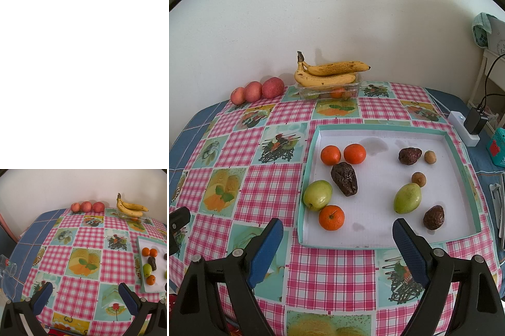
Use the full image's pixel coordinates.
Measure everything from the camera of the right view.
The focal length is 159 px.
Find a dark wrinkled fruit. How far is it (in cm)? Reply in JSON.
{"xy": [345, 178], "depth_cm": 23.9}
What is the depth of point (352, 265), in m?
0.19
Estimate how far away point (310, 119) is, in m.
0.36
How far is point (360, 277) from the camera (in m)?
0.18
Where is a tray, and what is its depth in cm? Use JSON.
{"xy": [309, 186], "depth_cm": 22.7}
